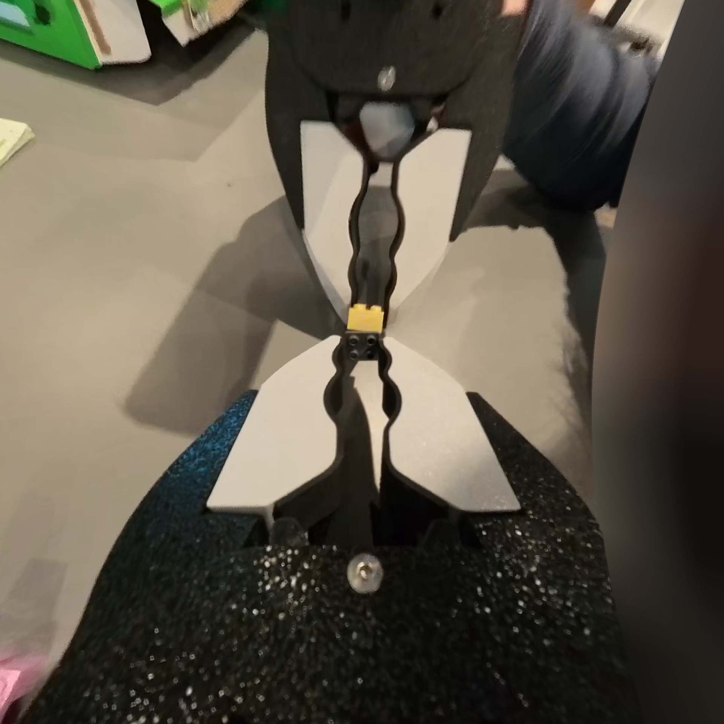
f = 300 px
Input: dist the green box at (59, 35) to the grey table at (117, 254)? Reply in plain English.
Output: Close to 8.2 inches.
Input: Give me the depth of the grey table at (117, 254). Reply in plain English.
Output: The grey table at (117, 254) sits about 6.9 inches away.
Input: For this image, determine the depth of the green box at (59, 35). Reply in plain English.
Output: 8.9 inches.
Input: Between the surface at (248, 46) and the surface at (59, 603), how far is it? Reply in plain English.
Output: It's about 18.6 inches.
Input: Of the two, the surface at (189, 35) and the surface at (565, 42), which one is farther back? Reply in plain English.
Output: The surface at (189, 35), it's more distant.
